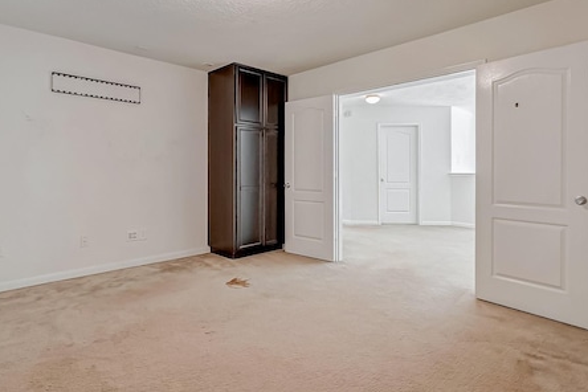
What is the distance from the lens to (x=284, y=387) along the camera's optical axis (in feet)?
6.41

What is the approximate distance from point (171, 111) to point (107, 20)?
1.50m

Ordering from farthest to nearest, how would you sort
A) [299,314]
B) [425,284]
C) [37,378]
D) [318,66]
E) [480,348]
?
[318,66] → [425,284] → [299,314] → [480,348] → [37,378]

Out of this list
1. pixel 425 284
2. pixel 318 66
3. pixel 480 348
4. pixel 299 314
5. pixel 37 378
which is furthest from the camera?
pixel 318 66

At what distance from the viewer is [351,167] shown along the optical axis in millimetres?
8160

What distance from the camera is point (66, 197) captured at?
3.64 m

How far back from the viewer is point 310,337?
2530mm

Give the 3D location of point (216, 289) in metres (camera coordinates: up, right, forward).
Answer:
(-0.86, -0.73, 3.45)

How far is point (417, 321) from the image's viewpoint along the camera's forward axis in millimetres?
2846

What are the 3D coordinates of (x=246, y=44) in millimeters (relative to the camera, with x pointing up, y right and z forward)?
(1599, -500, 3707)

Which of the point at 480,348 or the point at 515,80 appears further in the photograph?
the point at 515,80

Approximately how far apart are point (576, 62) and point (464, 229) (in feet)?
16.9

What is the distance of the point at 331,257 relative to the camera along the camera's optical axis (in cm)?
456

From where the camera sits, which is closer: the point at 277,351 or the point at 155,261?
the point at 277,351

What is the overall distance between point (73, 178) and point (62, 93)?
0.87m

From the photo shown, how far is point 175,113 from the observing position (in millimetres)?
4498

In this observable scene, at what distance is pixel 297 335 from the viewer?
254 cm

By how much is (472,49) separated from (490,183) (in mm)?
1217

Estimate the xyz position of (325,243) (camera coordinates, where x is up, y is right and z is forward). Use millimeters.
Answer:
(-564, 370, 4597)

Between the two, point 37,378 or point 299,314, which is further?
point 299,314

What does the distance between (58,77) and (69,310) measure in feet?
7.43

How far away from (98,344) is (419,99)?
6.87 m

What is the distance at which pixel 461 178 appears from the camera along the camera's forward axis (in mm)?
7879
